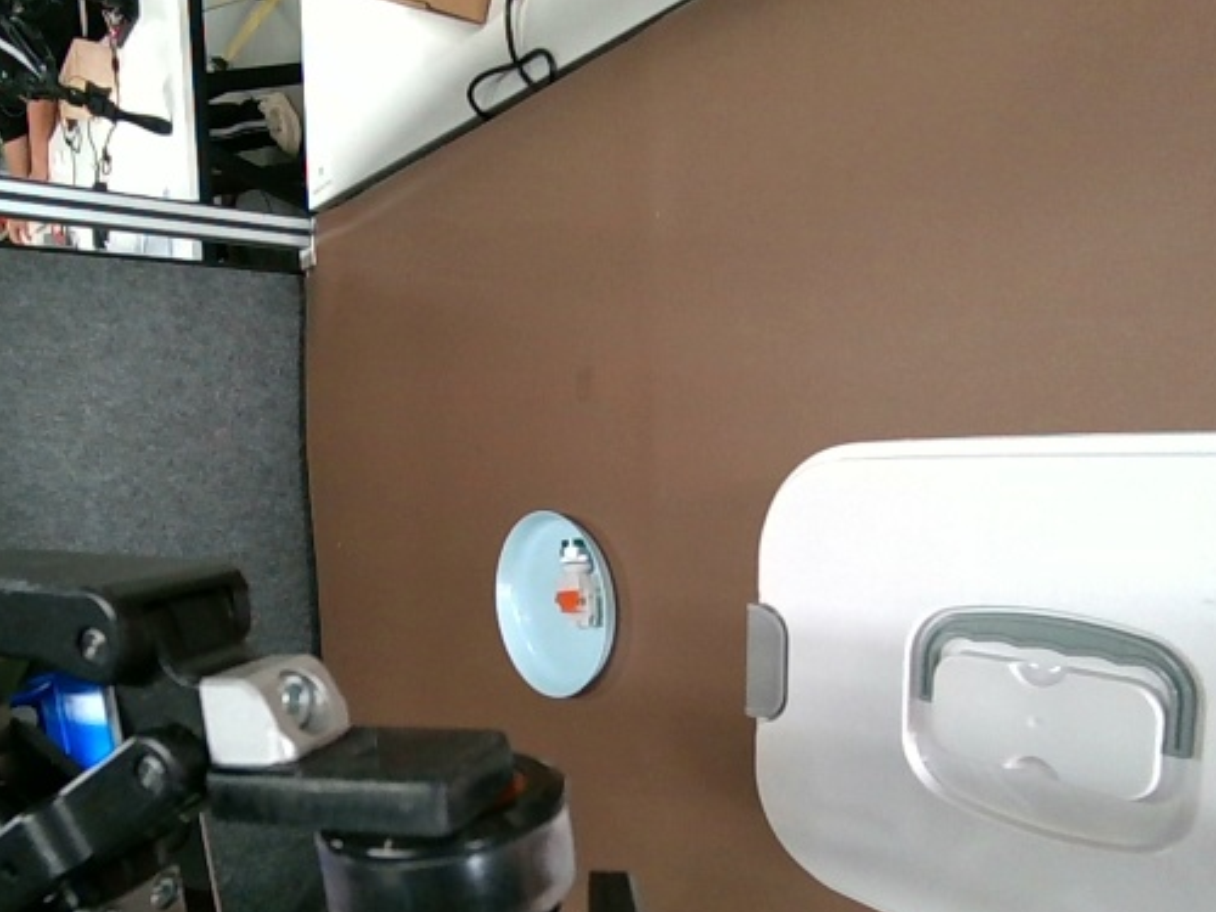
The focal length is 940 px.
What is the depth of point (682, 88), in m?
0.752
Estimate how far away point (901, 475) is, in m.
0.454
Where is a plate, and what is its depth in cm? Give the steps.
Pixel: (558, 609)
Opposite edges: (555, 514), (555, 696)
Apparent size = 696 − 514 = 182 px
Real size ≈ 18.3 cm
Distance from the camera = focal length × real size ÷ apparent size = 940 × 18.3 ÷ 182 = 94.5 cm
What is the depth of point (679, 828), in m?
0.829
